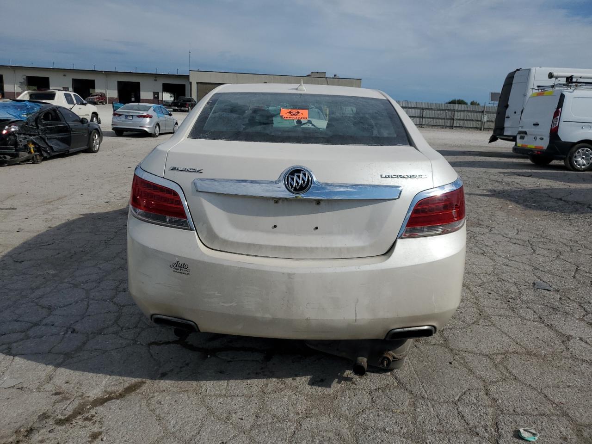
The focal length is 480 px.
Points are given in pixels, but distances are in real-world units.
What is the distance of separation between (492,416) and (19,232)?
217 inches

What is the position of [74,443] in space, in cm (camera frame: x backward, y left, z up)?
(-223, 103, -103)

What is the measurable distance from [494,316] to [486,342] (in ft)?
1.65

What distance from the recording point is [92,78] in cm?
5872

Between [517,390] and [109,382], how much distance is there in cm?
233

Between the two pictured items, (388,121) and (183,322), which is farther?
(388,121)

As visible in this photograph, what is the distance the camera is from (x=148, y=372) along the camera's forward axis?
2855mm

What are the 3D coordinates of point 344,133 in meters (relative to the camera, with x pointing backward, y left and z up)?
(-2.90, -0.29, 0.53)

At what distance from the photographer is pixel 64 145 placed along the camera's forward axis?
41.4ft

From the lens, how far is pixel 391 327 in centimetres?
242

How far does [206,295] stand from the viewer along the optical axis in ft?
7.88

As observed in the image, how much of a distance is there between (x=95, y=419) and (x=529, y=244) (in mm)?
5138

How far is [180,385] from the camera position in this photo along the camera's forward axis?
2.73 metres

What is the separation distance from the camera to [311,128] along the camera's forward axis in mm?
2947

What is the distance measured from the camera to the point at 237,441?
89.4 inches

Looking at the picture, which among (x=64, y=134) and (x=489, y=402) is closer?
(x=489, y=402)

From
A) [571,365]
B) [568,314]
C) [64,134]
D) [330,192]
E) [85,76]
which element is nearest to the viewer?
[330,192]

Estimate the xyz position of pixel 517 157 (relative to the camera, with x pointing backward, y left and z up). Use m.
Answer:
(-17.55, -8.09, 2.34)

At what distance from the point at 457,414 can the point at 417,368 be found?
47 centimetres

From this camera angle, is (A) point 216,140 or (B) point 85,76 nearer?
(A) point 216,140

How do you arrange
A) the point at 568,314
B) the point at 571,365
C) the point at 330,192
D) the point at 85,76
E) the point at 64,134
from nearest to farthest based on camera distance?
the point at 330,192
the point at 571,365
the point at 568,314
the point at 64,134
the point at 85,76

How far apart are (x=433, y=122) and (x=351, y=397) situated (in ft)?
134

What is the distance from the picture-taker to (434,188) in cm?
243
